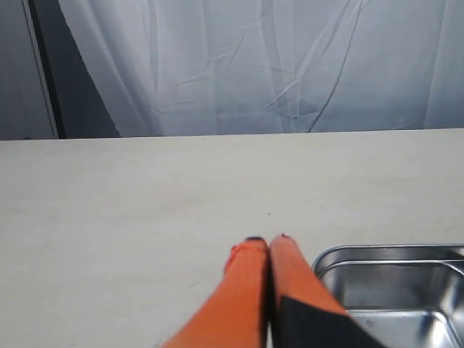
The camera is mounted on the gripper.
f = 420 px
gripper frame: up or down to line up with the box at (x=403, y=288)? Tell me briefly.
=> It's down.
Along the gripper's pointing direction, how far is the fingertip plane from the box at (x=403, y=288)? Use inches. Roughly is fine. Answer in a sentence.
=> Measured along the approach axis, the fingertips are short of the box at (x=403, y=288) by 8 in.
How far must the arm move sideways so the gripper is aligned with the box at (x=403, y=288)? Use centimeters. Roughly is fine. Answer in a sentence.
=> Measured left/right from the fingertips, the box at (x=403, y=288) sits 11 cm to the right.
